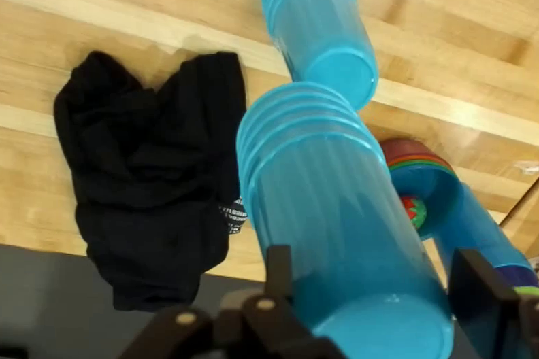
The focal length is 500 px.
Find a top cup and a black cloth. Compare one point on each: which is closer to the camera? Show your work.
Top cup: pixel (316, 31), depth ~ 32.0 cm
Black cloth: pixel (147, 140), depth ~ 44.9 cm
Comparison: 32.0 < 44.9
Closer to the camera: top cup
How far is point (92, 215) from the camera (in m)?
0.432
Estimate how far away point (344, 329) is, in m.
0.151
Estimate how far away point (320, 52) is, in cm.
30.3
